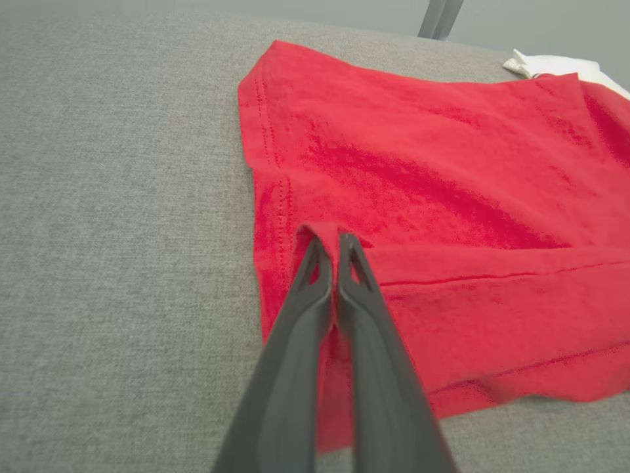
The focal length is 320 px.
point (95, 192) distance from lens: 6.6 inches
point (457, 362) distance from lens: 5.1 inches
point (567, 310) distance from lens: 5.5 inches
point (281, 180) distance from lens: 6.4 inches
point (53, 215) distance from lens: 6.2 inches
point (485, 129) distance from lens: 8.4 inches
